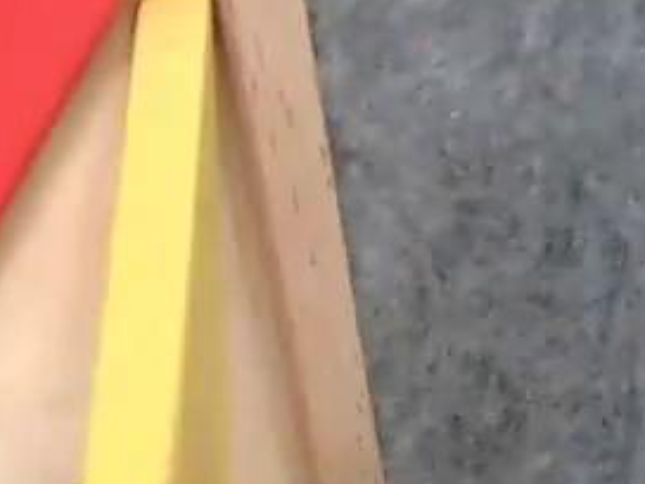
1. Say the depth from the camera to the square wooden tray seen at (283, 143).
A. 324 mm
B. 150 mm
B
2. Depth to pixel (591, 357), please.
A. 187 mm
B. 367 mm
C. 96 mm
A
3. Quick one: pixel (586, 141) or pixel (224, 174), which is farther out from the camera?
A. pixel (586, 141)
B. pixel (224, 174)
A
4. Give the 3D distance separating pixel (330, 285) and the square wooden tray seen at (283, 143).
22 mm
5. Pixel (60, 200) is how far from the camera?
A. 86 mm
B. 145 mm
B
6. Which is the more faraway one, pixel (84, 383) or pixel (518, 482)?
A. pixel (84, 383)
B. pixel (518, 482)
B
